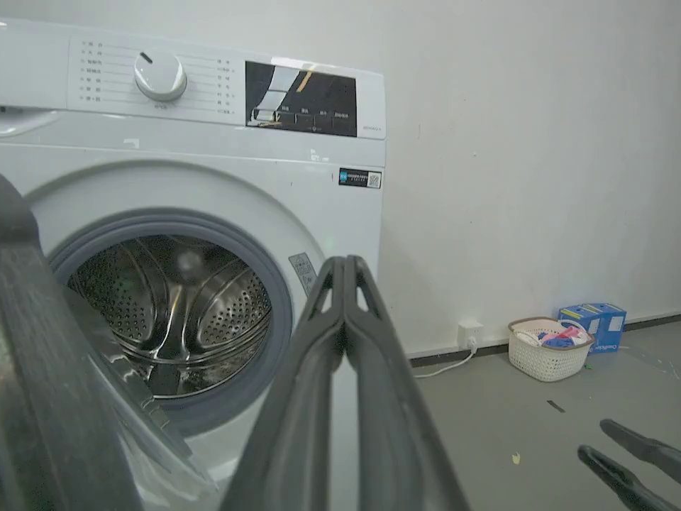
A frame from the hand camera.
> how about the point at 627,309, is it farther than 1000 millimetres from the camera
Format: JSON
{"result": true}
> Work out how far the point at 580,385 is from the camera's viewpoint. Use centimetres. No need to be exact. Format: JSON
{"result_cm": 123}
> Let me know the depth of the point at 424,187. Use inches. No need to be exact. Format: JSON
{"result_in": 45}
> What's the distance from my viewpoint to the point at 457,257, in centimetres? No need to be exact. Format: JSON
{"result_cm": 125}
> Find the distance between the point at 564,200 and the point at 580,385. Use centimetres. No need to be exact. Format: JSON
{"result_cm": 70}
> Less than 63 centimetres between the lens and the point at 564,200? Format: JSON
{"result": false}
